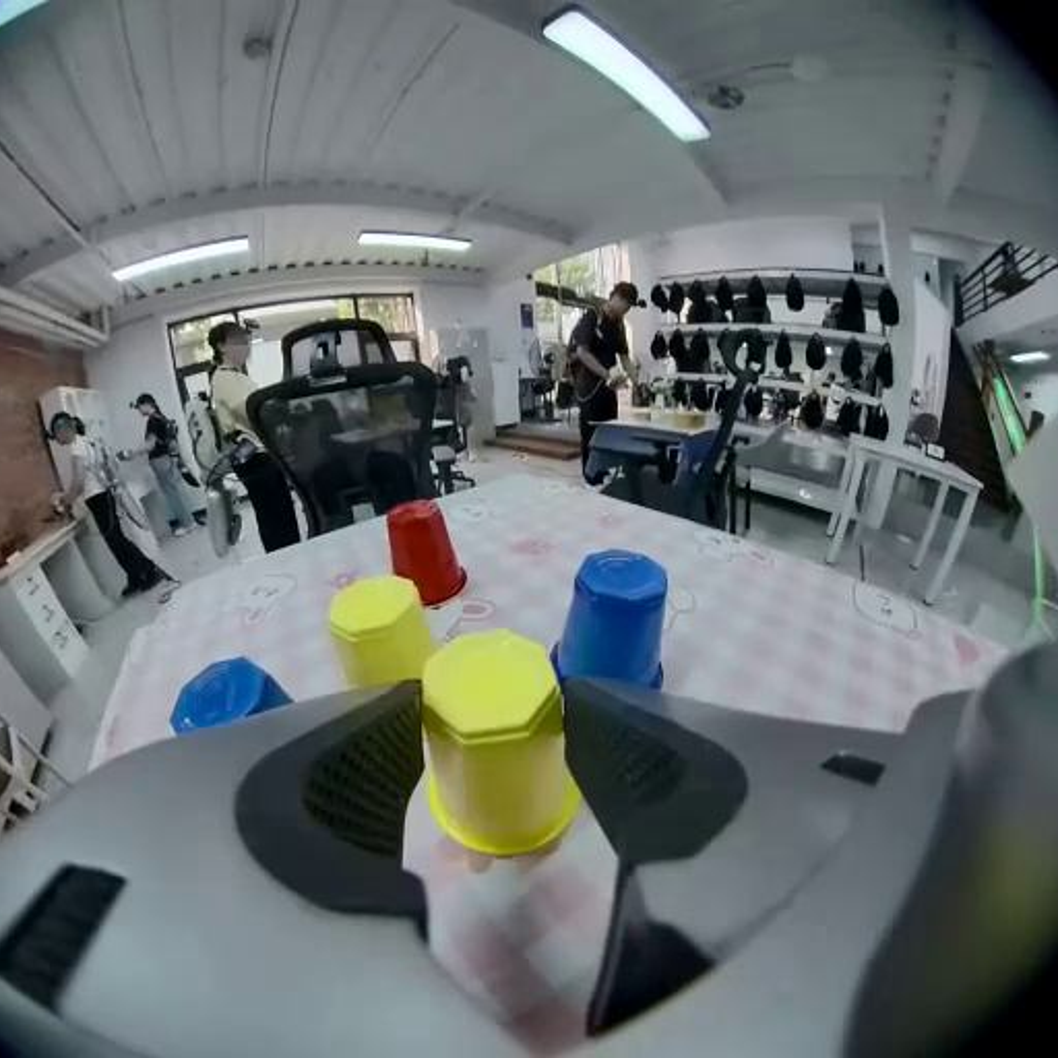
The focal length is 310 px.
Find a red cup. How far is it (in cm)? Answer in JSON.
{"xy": [424, 552], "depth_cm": 25.5}
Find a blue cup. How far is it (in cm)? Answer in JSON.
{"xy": [618, 614], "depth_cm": 14.3}
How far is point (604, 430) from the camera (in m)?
1.993
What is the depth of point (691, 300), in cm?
203.9
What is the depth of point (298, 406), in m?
0.689
